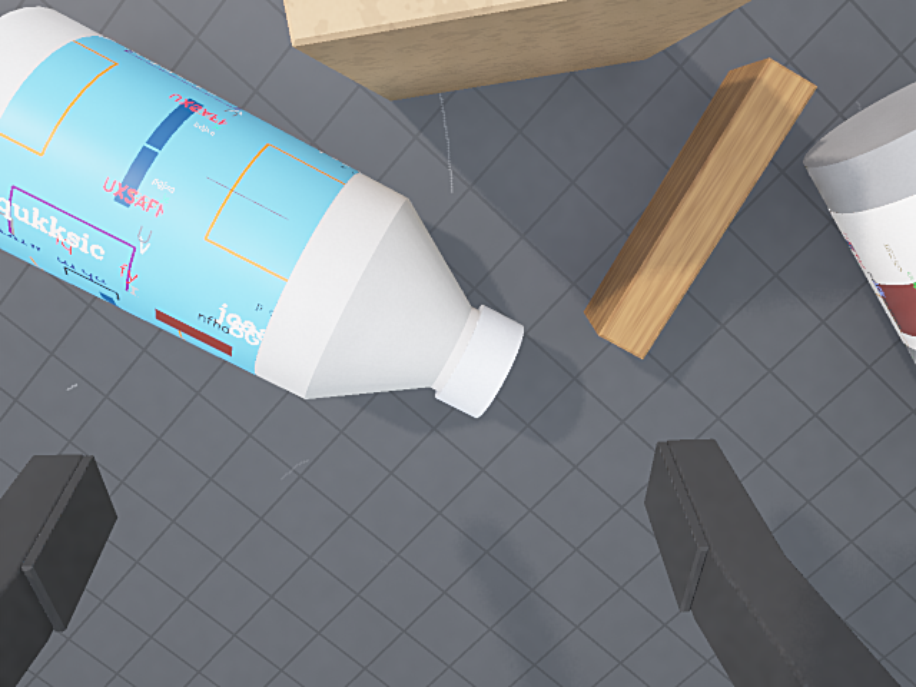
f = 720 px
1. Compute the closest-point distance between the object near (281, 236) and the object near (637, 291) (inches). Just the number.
0.8
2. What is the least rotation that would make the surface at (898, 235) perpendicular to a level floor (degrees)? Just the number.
38
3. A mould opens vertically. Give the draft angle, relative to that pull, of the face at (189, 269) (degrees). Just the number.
83
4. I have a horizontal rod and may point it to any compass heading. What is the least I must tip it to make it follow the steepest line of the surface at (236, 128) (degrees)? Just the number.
65
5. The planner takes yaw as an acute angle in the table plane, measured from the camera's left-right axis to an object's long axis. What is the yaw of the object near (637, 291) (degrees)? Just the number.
62
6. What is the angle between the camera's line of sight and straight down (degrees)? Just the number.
15
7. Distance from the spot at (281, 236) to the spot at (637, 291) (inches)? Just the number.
3.8
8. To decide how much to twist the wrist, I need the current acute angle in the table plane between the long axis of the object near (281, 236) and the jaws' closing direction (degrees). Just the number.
28
